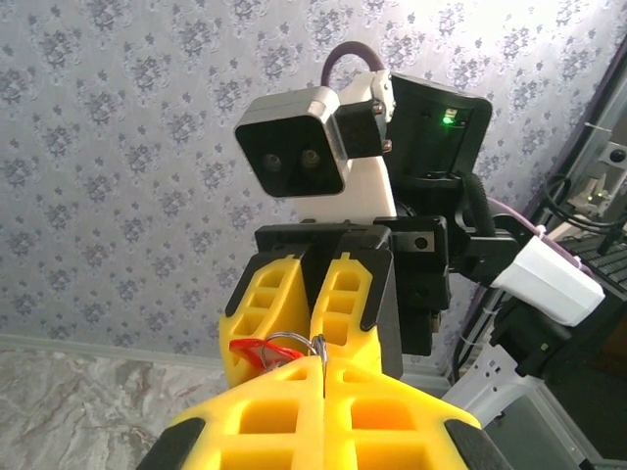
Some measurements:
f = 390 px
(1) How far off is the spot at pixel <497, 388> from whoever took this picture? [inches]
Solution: It's about 17.6 inches away.
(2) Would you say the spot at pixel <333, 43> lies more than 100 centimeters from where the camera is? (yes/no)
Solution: No
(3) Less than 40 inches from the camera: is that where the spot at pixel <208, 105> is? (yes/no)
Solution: Yes
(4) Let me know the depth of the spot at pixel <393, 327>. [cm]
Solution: 15.4 centimeters.
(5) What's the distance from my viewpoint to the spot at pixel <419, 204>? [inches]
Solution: It's roughly 10.4 inches from the lens.
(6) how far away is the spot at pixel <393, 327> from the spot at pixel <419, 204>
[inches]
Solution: Close to 5.1 inches.
